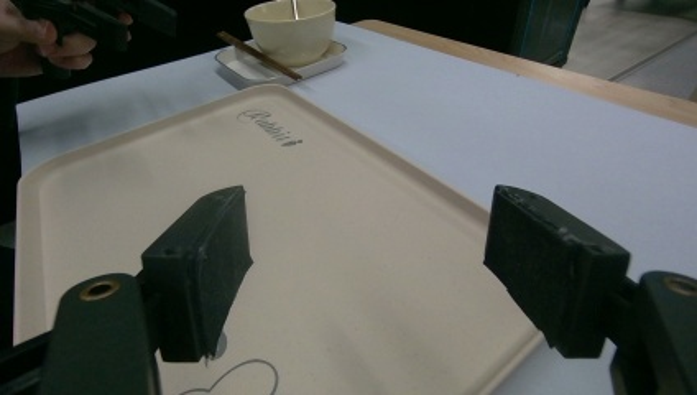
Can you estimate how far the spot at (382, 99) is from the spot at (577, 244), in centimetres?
about 34.9 cm
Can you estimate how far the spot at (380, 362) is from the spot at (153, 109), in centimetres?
about 40.7 cm
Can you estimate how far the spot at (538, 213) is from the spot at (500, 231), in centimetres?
about 1.4 cm
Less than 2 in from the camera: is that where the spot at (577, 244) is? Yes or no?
no
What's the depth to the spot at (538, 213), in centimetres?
about 8.5 cm
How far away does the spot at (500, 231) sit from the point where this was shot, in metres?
about 0.097 m
